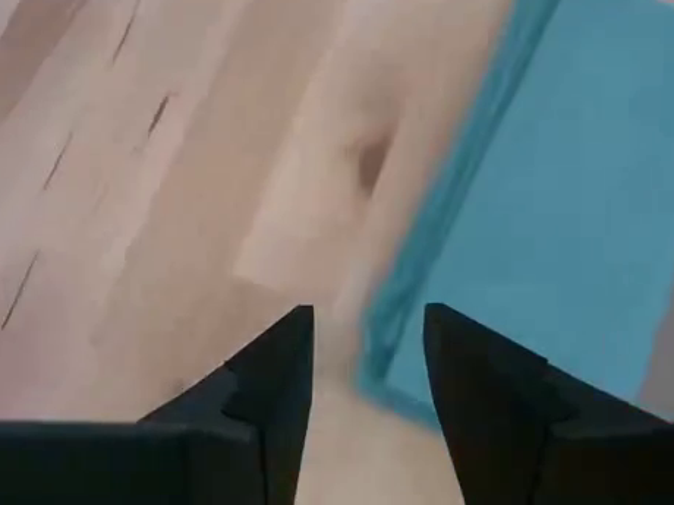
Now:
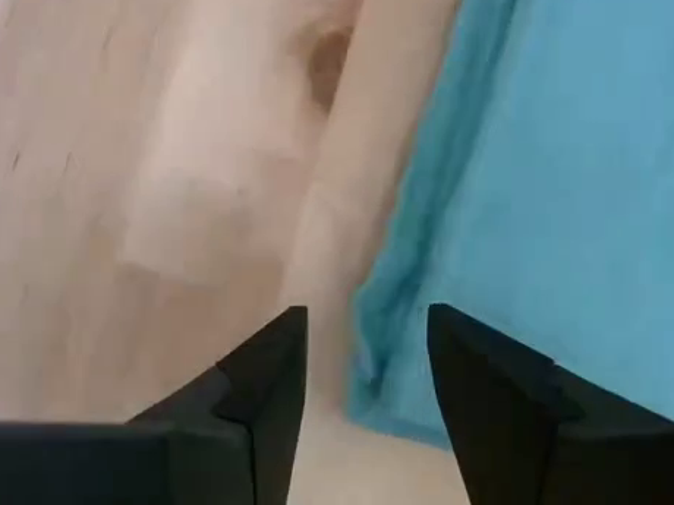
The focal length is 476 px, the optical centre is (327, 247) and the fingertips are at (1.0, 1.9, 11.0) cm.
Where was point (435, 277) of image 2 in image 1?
[429, 285]
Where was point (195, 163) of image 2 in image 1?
[284, 222]
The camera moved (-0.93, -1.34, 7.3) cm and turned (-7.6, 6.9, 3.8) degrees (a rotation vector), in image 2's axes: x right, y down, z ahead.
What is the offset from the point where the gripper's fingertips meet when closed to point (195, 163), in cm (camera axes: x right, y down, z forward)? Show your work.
Same point in image 1: (284, 222)
Lens distortion: small
With the camera's turn undone = (284, 222) rotated by (7.6, -6.9, -3.8) degrees = (220, 162)
Shift in x = 220 - 195 = 25 px
Pixels from centre = 220 - 327 = -107 px
Depth = (focal length * move right - pixels from centre * move ahead) / shift = (476 * (-0.93) - (-107) * 7.3) / 25 = (-442.68 - (-781.1)) / 25 = 338.42 / 25 = 13.5 cm
Right of the camera = (x - centre x) * depth / focal length = (195 - 327) * 13.5 / 476 = -3.7 cm
Down from the camera = (y - centre y) * depth / focal length = (163 - 247) * 13.5 / 476 = -2.4 cm
From the fingertips = (right, down, depth) - fingertips = (-3.7, -2.4, 13.5) - (1.0, 1.9, 11.0) = (-4.7, -4.3, 2.5) cm
Between the fingers? no
